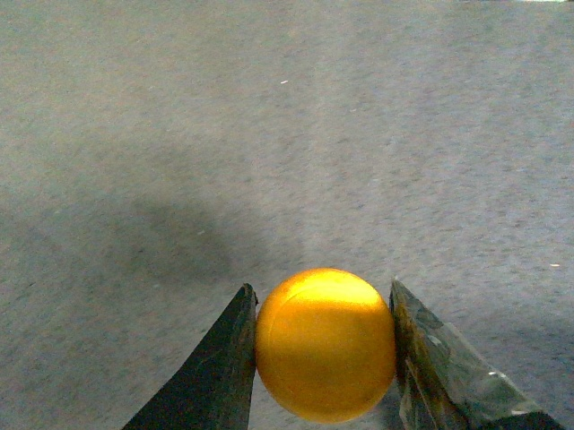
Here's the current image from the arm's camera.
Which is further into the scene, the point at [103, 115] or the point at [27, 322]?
The point at [103, 115].
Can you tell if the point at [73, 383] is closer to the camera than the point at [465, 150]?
Yes.
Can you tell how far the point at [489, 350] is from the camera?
22.9 cm.
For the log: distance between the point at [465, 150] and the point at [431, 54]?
13.2 cm.
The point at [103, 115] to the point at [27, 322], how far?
21.8 cm.
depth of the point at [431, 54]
37.6 cm.
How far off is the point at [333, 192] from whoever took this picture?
29.7 cm.
